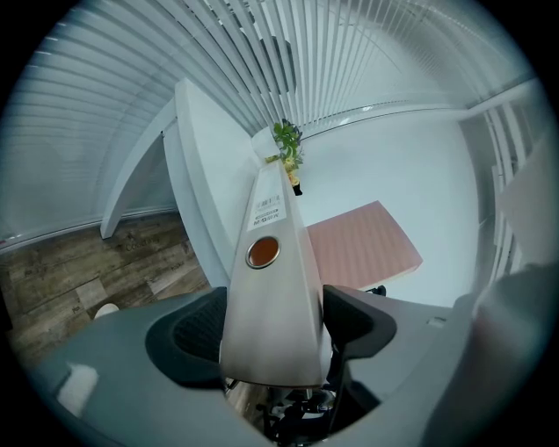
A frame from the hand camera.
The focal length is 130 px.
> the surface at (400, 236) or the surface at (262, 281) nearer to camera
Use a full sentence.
The nearer to the camera, of the surface at (400, 236) and the surface at (262, 281), is the surface at (262, 281).
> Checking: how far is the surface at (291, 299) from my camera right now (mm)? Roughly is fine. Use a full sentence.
The surface at (291, 299) appears at a camera distance of 76 millimeters.
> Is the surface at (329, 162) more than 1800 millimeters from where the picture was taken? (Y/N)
N
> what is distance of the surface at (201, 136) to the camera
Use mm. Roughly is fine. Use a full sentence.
Looking through the camera, the surface at (201, 136) is about 138 millimeters away.
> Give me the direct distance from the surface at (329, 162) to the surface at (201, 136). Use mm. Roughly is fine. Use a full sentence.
The actual distance between the surface at (329, 162) and the surface at (201, 136) is close to 839 millimeters.
